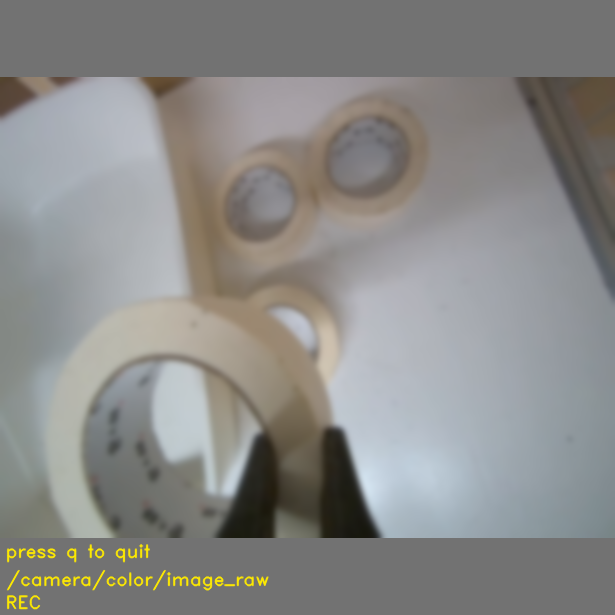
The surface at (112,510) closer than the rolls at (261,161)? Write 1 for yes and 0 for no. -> 1
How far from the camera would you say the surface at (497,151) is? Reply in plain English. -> That's 28.3 cm.
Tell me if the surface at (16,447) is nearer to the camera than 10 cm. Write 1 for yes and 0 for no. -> 0
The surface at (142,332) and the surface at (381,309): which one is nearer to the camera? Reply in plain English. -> The closer one is the surface at (142,332).
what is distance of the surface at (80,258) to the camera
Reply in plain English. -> 34.3 cm.
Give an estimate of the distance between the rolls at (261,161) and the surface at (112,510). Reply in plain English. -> 28.9 cm or so.
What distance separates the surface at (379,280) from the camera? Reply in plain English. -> Approximately 28.6 cm.
